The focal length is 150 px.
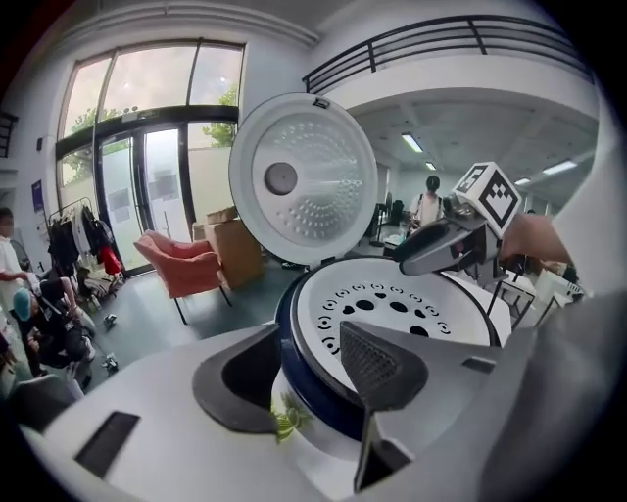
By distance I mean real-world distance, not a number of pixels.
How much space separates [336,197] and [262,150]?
0.457ft

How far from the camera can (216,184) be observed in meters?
2.38

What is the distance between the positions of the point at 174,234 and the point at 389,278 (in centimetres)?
326.8

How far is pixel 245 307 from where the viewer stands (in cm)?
142.7

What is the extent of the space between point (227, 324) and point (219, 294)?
1.687 ft

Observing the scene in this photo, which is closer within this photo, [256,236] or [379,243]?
[256,236]

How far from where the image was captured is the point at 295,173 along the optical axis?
0.612ft

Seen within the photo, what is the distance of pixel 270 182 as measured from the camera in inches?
6.84

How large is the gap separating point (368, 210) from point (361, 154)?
0.11m

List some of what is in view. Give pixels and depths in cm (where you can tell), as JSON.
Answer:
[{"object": "red armchair", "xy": [186, 270], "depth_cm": 113.4}, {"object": "tray", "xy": [411, 309]}]

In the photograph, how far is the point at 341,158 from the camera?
9.01 inches

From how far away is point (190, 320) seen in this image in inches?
45.37

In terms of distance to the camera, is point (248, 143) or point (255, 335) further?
point (248, 143)

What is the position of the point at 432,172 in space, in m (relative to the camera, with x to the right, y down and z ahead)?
(3.786, -2.435, 3.495)

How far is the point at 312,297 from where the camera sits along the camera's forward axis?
150mm

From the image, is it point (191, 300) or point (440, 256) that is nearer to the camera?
point (440, 256)

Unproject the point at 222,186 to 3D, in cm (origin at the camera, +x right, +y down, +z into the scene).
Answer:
(-168.1, -122.4, 247.2)

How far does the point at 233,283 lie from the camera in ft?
5.58
